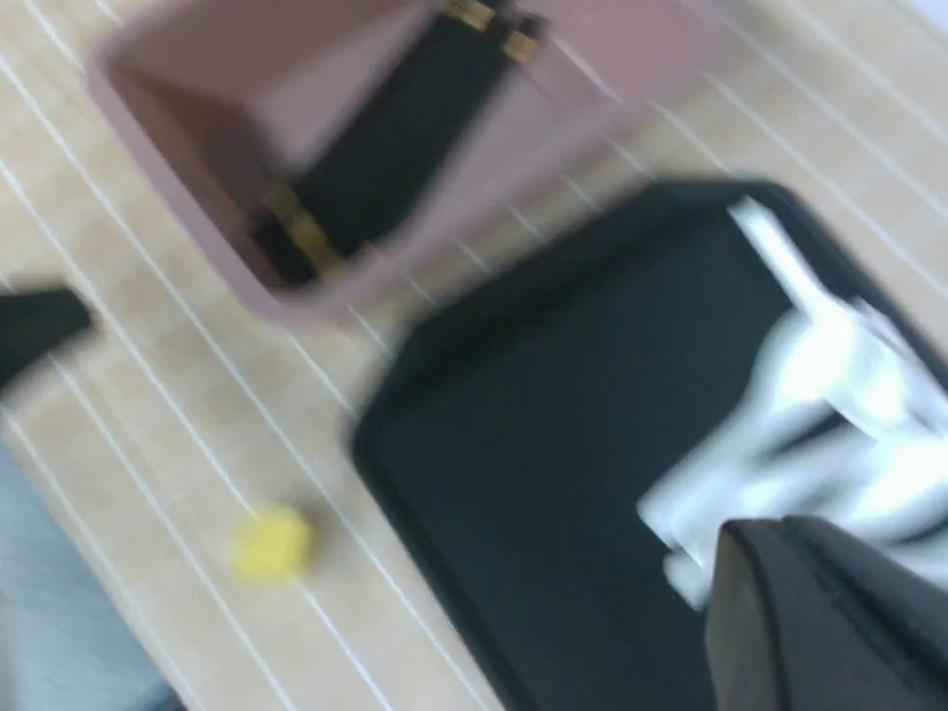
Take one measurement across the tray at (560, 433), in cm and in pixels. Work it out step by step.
Real size ≈ 30.5 cm
Endpoints: (451, 621), (851, 258)
Size in pixels = sqrt((851 - 451)^2 + (621 - 258)^2) = 540 px
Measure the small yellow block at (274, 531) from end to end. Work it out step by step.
Real size ≈ 4.1 cm
Endpoints: (265, 583), (279, 504)
Size in pixels = sqrt((279 - 265)^2 + (583 - 504)^2) = 80 px
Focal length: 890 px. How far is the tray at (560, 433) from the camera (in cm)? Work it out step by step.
Distance from the camera = focal length * real size / size in pixels = 890 * 30.5 / 540 = 50.3 cm
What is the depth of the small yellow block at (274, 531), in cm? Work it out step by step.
Distance from the camera = focal length * real size / size in pixels = 890 * 4.1 / 80 = 45.6 cm
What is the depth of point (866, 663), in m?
0.10
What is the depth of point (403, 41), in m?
0.59
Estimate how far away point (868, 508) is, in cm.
45.6
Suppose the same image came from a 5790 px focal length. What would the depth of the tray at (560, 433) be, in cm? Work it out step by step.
Distance from the camera = focal length * real size / size in pixels = 5790 * 30.5 / 540 = 327.0 cm
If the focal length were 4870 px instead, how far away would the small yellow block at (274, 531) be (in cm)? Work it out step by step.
Distance from the camera = focal length * real size / size in pixels = 4870 * 4.1 / 80 = 249.6 cm
